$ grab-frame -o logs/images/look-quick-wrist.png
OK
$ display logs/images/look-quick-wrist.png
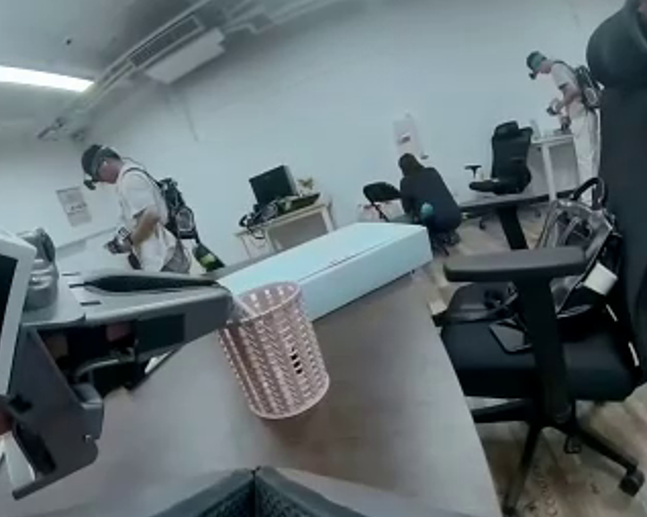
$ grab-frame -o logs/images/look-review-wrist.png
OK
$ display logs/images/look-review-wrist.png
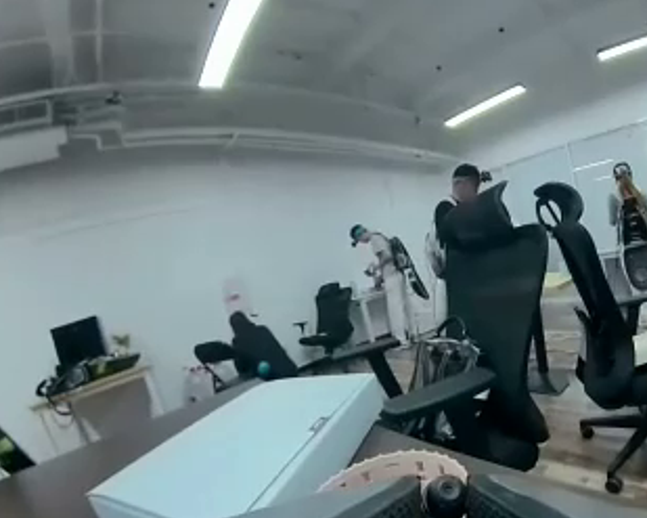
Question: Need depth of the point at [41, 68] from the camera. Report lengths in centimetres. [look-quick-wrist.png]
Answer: 191

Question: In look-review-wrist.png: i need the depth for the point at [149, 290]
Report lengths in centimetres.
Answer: 338

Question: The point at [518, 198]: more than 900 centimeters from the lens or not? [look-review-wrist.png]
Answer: No.

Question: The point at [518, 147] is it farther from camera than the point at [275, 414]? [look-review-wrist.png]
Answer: Yes.

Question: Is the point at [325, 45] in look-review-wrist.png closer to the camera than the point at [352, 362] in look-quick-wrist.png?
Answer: No.

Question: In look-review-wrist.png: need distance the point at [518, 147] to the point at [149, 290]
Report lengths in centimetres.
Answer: 526

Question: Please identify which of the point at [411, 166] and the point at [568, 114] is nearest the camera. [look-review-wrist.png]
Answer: point at [568, 114]

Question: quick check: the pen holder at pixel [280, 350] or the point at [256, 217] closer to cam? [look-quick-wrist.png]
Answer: pen holder at pixel [280, 350]

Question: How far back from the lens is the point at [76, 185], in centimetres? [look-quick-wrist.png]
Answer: 369

